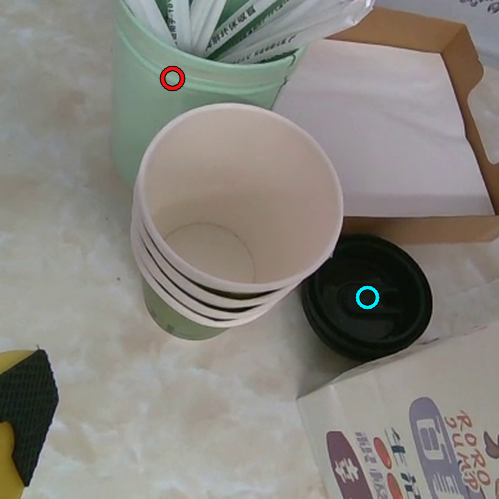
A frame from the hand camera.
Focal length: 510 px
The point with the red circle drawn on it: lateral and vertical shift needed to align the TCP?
left by 6.4 cm, up by 1.5 cm
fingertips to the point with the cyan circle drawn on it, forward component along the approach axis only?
22.3 cm
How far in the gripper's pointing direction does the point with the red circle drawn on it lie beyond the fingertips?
17.9 cm
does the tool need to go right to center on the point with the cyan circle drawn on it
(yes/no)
yes
